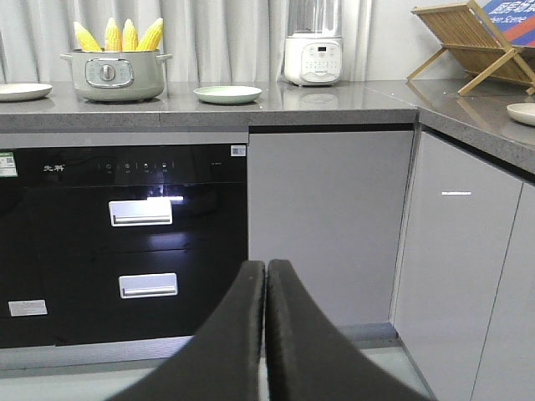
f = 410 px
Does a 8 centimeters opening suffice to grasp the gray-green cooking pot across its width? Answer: no
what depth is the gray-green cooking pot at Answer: 109.6 centimeters
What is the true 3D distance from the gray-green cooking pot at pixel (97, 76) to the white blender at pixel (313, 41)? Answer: 71.2 centimeters
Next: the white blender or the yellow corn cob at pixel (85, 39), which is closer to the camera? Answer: the yellow corn cob
